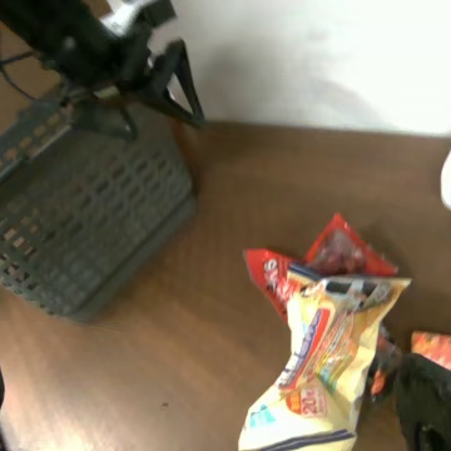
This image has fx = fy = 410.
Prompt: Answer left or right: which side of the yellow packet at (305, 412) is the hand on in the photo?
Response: Left.

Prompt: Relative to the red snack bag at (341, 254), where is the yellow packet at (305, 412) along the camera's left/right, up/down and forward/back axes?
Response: Left by 0.080 meters; down by 0.123 meters; back by 0.140 meters.

